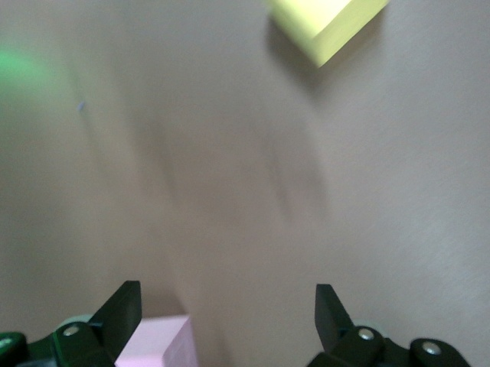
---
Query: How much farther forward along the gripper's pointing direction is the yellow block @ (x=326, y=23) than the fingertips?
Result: 17 millimetres
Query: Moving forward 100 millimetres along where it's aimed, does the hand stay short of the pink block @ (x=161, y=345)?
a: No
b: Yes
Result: a
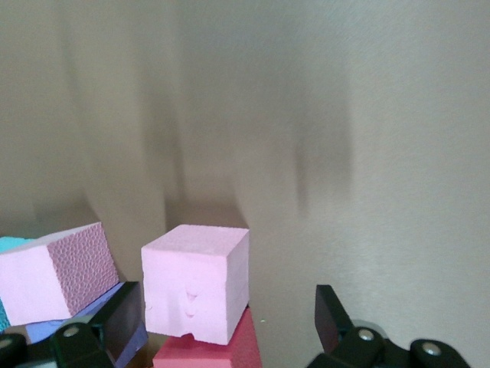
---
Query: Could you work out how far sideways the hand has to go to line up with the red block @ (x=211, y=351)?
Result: Left 13 millimetres
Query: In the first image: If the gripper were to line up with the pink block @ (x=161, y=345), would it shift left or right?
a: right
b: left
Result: b
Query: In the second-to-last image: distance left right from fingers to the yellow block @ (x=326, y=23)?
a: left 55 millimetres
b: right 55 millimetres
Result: b
